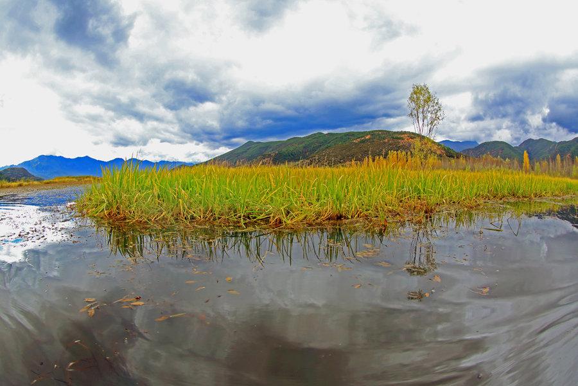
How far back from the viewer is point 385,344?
1.79 m

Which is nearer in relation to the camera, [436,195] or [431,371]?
[431,371]

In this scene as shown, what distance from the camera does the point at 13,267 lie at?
125 inches

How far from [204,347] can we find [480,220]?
19.4 ft

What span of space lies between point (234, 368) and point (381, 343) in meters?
0.87

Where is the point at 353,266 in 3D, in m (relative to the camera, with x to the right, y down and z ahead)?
(0.68, 0.77, 3.15)

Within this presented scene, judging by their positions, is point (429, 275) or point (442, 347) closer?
point (442, 347)

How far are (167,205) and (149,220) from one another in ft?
1.74

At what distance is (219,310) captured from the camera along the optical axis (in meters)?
2.24

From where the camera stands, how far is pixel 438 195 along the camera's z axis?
7.55 meters

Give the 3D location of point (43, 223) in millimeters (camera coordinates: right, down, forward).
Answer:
(-4587, 571, 5621)

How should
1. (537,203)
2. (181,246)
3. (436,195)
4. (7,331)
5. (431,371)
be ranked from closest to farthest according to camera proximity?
1. (431,371)
2. (7,331)
3. (181,246)
4. (436,195)
5. (537,203)

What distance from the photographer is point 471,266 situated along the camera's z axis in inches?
124

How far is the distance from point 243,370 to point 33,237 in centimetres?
458

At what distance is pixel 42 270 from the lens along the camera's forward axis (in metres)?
3.10

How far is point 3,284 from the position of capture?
2.76m

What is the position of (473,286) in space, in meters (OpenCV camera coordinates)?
(1.61, 0.81, 2.62)

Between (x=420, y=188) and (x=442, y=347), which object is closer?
(x=442, y=347)

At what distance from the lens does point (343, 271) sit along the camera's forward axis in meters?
3.00

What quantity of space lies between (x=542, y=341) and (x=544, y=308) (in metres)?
0.58

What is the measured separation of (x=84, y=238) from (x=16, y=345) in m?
2.93

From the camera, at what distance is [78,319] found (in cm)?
212

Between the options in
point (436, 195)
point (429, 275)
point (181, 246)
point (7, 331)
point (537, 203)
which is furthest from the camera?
point (537, 203)
